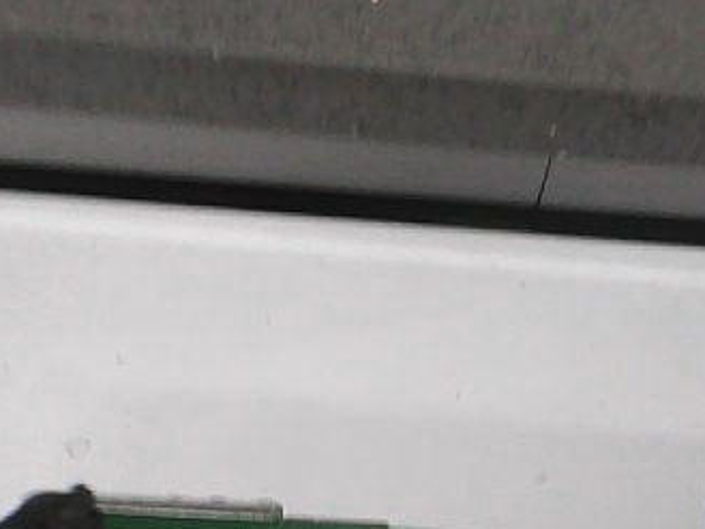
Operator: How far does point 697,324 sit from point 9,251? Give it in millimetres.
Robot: around 297 mm
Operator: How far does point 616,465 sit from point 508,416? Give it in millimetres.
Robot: around 46 mm
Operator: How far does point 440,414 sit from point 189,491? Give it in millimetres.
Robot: around 102 mm
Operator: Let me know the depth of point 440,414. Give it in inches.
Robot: around 16.5 in
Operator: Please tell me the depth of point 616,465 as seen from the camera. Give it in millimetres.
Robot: around 409 mm
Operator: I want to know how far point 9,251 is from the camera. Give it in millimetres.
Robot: around 460 mm
